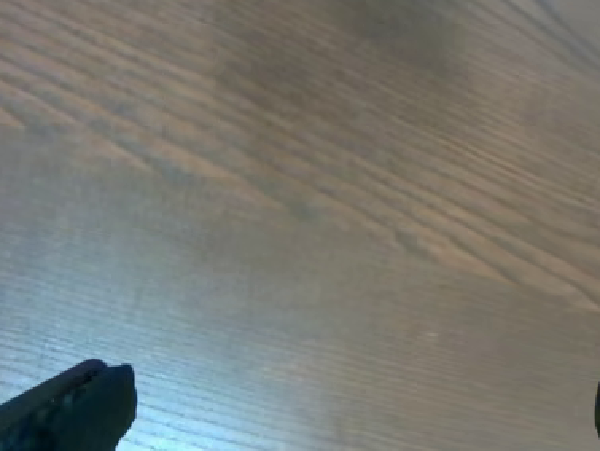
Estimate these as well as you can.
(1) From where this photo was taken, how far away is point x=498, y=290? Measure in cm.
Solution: 38.5 centimetres
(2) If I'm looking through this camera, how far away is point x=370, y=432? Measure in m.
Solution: 0.364 metres
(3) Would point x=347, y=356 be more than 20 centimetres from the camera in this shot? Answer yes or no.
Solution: yes
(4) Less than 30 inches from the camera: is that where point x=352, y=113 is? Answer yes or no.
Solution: yes
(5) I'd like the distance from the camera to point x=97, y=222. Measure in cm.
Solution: 33.1 centimetres
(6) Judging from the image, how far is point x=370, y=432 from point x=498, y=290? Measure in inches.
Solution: 5.6 inches
